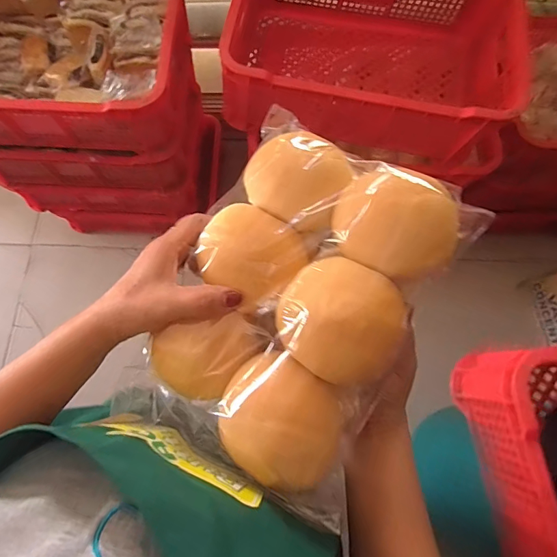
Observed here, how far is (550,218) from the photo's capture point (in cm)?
129.1

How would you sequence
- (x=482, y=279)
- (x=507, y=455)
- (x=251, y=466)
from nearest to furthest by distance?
1. (x=251, y=466)
2. (x=507, y=455)
3. (x=482, y=279)

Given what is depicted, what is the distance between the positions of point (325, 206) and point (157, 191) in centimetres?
77.4

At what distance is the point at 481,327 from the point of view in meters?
1.458

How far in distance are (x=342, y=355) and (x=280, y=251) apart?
0.084m

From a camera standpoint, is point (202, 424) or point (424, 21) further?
point (424, 21)

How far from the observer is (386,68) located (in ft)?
2.945

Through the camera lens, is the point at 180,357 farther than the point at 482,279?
No

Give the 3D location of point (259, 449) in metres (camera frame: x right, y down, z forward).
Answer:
(-0.016, 0.113, 0.295)

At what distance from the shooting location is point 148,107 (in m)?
0.635

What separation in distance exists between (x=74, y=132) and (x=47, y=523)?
695 millimetres

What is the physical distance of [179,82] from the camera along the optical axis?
0.797m

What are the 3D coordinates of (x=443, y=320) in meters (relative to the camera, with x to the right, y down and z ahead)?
(0.549, 0.125, 1.489)

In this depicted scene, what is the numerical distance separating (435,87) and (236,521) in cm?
94.3

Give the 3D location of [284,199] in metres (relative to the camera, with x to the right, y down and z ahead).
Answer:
(0.003, -0.066, 0.326)

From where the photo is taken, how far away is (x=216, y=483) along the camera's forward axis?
0.927 feet

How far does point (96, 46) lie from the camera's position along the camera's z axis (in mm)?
680

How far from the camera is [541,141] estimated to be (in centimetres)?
88.4

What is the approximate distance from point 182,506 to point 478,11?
41.30 inches

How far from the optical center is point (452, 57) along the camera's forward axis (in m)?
0.897

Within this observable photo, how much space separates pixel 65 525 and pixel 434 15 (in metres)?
1.058

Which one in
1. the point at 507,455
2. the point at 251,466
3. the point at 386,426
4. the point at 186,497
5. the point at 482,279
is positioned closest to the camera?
the point at 186,497

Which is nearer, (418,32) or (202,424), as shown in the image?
(202,424)
